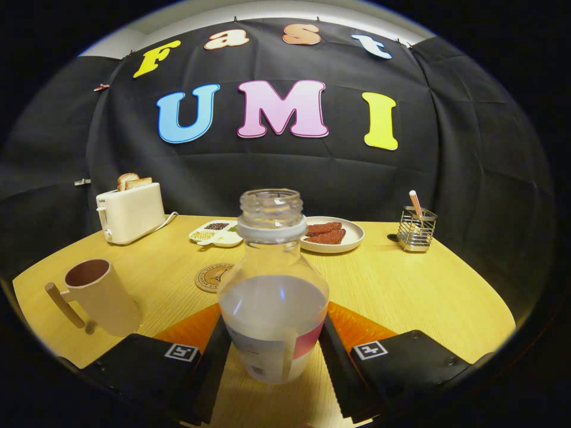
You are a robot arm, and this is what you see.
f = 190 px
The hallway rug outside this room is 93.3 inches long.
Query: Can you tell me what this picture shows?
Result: A gripper holds a clear, open bottle over a light wooden table set with a mug, a toaster, dishes and a wire holder, in front of a black curtain with colorful letters reading "Fast UMI".
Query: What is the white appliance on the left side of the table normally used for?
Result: Toasting bread
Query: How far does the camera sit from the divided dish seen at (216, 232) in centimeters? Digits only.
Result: 46.3
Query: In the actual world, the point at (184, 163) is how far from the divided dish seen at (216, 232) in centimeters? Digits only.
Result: 45.9
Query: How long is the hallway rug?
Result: 93.3 inches
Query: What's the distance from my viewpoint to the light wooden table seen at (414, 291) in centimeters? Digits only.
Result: 23.8
